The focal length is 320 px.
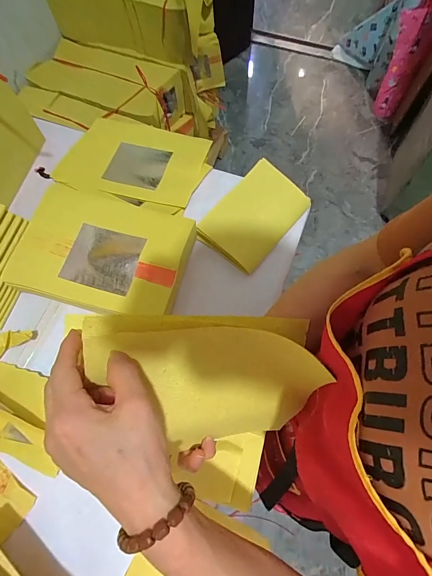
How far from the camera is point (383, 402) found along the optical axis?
0.617 ft

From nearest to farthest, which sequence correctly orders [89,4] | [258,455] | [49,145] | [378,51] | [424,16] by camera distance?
[258,455], [49,145], [89,4], [424,16], [378,51]

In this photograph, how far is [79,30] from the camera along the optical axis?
1.081 metres

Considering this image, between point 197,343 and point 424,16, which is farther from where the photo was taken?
point 424,16

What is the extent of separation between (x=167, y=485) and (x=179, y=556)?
0.123 feet

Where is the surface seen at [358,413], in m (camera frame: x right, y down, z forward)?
(0.090, 0.079, 0.199)

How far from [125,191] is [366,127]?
1.774m

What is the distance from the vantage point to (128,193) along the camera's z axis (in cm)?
53.3

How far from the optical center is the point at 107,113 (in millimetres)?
976

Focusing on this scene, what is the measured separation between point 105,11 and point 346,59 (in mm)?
1606

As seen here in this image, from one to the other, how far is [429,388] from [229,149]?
5.528 feet

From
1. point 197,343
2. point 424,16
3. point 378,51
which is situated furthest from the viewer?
point 378,51

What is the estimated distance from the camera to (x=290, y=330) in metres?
0.321

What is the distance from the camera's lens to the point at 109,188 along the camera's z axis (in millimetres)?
538

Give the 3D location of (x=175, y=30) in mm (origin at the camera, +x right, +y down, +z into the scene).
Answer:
(-122, -785, 969)

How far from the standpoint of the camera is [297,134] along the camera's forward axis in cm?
174.8

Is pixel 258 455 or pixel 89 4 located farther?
pixel 89 4

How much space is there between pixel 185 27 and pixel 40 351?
3.366 ft

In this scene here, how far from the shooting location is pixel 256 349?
29.4 centimetres

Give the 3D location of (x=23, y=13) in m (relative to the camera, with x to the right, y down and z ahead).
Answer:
(-0.614, -0.875, 1.014)

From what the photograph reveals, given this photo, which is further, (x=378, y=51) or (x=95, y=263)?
(x=378, y=51)

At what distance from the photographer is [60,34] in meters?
1.112

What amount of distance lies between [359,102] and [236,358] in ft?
7.019
